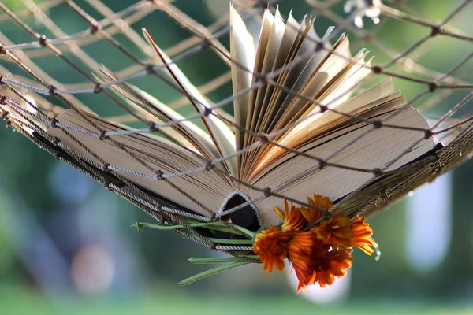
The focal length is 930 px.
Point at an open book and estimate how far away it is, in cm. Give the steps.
Position in the image: (262, 111)
Opposite edges: (54, 136), (417, 111)
Apparent size = √((417 − 54)² + (136 − 111)²) = 364 px
True size ≈ 23.0 cm
Distance from the camera = focal length × true size / apparent size = 930 × 23.0 / 364 = 58.8 cm
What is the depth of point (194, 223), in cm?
60.3
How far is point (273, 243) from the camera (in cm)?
55.9
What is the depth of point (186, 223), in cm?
60.5
